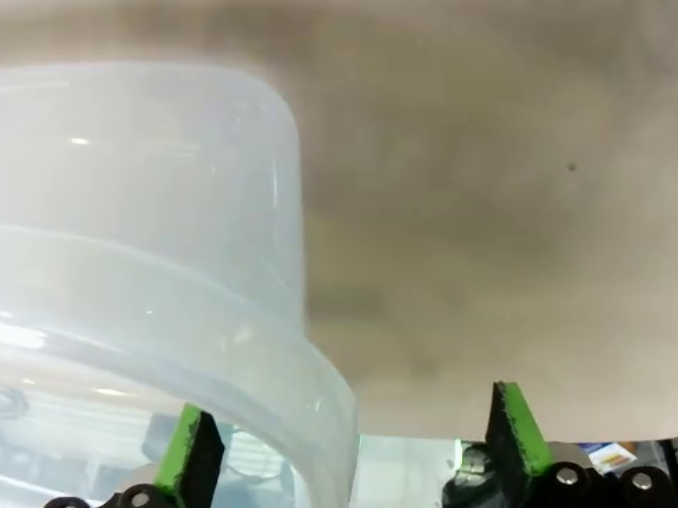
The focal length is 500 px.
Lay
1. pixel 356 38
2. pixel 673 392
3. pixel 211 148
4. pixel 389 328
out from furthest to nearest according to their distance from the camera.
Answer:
pixel 673 392 → pixel 389 328 → pixel 211 148 → pixel 356 38

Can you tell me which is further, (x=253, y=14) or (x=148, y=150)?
(x=148, y=150)

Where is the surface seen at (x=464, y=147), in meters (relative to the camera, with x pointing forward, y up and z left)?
(0.135, 0.030, -0.035)

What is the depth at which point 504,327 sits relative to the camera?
0.19m

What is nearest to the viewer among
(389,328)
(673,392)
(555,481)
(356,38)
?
(555,481)

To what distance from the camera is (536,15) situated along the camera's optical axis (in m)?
0.11

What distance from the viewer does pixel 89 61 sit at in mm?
120

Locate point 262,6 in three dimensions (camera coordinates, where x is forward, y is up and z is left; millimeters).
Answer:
(110, 60, 18)

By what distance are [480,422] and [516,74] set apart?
185mm

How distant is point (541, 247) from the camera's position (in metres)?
0.16

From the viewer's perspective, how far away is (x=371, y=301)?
0.18 meters

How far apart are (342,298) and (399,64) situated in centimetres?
8.9

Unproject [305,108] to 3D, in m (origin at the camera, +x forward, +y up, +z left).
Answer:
(0.130, 0.039, 0.009)

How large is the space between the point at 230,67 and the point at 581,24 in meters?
0.09

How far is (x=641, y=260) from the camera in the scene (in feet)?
0.52

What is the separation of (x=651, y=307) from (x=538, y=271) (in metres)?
0.06

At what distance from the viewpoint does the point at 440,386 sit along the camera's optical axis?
220mm

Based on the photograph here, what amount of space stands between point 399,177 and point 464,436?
170 millimetres

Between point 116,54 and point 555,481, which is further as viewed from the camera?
point 116,54

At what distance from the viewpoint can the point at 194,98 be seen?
0.13 meters

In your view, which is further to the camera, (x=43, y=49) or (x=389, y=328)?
(x=389, y=328)

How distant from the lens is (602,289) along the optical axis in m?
0.17

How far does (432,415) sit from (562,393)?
6.6 cm
